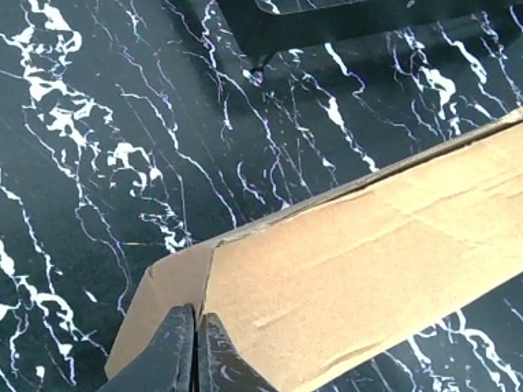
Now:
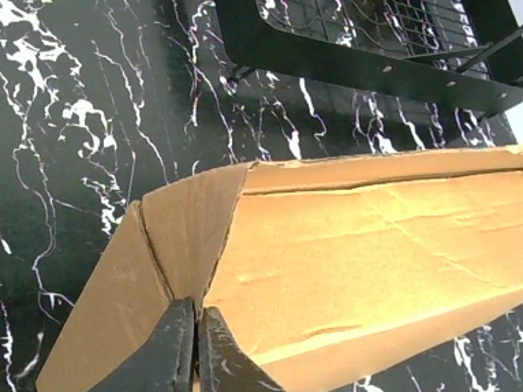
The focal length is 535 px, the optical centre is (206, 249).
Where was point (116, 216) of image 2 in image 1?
[178, 240]
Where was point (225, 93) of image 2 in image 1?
[252, 86]
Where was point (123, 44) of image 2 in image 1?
[144, 76]
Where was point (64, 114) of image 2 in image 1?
[109, 161]
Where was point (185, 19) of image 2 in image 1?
[195, 27]
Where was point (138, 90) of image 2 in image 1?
[169, 115]
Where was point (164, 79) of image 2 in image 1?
[190, 95]
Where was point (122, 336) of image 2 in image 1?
hidden
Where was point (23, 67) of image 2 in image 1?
[64, 132]
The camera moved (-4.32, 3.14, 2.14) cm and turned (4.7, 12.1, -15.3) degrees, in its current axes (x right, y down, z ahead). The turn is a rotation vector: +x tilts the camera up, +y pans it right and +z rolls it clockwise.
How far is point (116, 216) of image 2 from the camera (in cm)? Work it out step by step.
In image 1: (178, 240)
Lens distortion: small
Without the rotation = (178, 240) rotated by (-4.7, -12.1, 15.3) degrees = (60, 261)
Shift in x = 60 - 116 = -56 px
Pixels from centre = 60 - 206 = -146 px
Depth = (focal length * move right - pixels from centre * move ahead) / shift = (535 * (-4.32) - (-146) * 2.14) / (-56) = (-2311.2 - (-312.44)) / (-56) = -1998.76 / (-56) = 35.7 cm
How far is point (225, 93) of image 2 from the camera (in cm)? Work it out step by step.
In image 1: (252, 86)
Lens distortion: small
Without the rotation = (252, 86) rotated by (-4.7, -12.1, 15.3) degrees = (175, 136)
Shift in x = 175 - 225 = -50 px
Pixels from centre = 175 - 206 = -31 px
Depth = (focal length * move right - pixels from centre * move ahead) / shift = (535 * (-4.32) - (-31) * 2.14) / (-50) = (-2311.2 - (-66.34)) / (-50) = -2244.86 / (-50) = 44.9 cm
